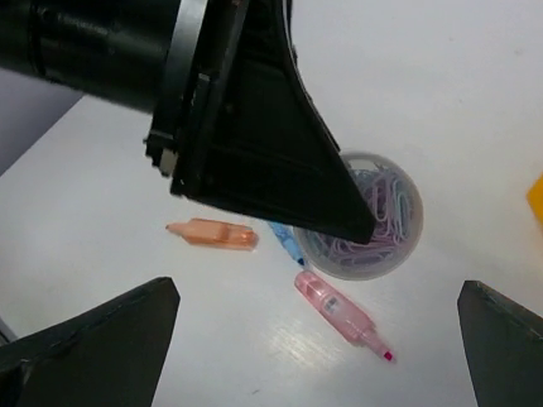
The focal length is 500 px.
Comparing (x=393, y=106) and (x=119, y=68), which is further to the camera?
(x=393, y=106)

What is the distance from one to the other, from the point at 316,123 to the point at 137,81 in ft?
0.25

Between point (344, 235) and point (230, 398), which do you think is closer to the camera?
point (344, 235)

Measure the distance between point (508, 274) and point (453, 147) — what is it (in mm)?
148

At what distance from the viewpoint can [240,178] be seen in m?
0.21

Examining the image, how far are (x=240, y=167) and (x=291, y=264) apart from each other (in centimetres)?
28.0

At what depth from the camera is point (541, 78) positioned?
48.0 cm

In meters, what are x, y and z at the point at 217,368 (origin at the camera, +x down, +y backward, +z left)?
(0.147, -0.443, 0.047)

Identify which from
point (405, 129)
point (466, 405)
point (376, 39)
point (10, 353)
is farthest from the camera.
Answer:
point (376, 39)

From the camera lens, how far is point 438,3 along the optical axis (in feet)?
2.01

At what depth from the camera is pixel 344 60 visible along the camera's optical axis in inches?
24.33

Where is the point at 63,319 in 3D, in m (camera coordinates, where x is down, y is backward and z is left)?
(0.124, -0.555, 0.221)

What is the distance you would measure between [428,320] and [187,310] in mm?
234

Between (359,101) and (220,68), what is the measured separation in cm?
39.1

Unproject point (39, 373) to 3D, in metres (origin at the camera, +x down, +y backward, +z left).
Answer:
(0.029, -0.087, 0.039)

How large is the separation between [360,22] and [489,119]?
0.824 ft

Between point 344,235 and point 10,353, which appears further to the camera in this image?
point 344,235

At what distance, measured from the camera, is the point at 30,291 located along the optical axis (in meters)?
0.60

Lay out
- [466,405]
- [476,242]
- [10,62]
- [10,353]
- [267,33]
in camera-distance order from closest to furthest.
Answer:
[10,353]
[267,33]
[10,62]
[466,405]
[476,242]

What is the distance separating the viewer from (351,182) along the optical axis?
0.21 m

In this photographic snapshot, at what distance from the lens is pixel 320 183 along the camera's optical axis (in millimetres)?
208

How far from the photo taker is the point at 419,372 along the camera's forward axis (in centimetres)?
36.7

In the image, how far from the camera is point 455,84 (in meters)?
0.52
